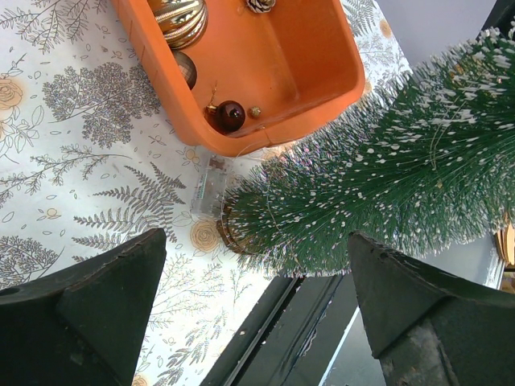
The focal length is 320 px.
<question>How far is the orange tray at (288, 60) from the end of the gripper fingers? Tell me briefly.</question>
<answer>The straight-line distance between the gripper tips and the orange tray at (288, 60) is 39.6 centimetres.</answer>
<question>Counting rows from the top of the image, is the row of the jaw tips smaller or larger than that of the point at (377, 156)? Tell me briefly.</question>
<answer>The row number is larger for the jaw tips.</answer>
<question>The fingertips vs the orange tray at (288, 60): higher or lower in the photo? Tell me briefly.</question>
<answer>In the photo, the fingertips appear lower than the orange tray at (288, 60).</answer>
